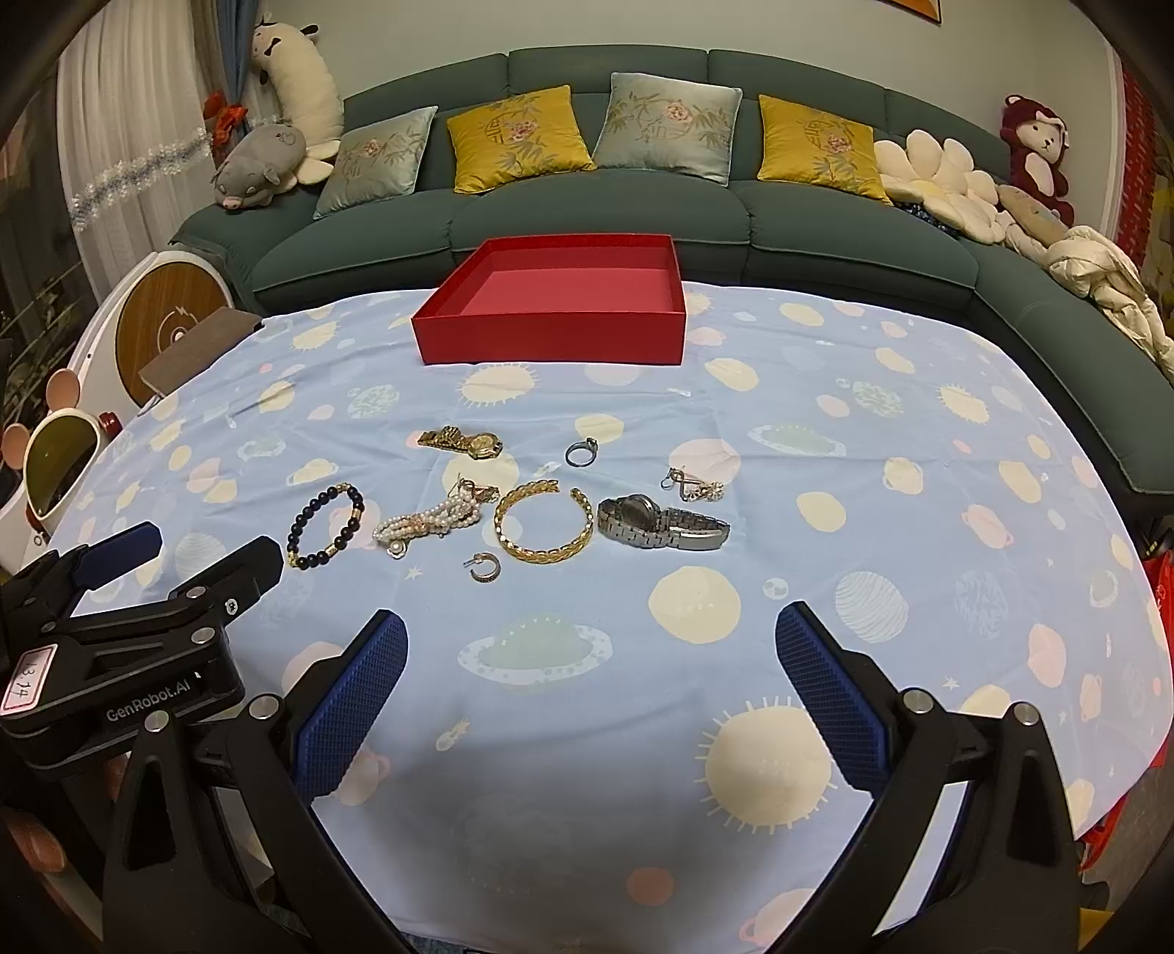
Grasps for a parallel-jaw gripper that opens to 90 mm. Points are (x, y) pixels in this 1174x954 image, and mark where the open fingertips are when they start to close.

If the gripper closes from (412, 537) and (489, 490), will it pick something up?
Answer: No

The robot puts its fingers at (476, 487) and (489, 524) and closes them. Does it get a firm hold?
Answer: No

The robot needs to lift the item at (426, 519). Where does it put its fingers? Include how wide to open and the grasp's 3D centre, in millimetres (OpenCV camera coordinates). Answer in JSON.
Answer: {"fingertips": [[423, 503], [430, 547]], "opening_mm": 36, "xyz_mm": [-98, 29, 262]}

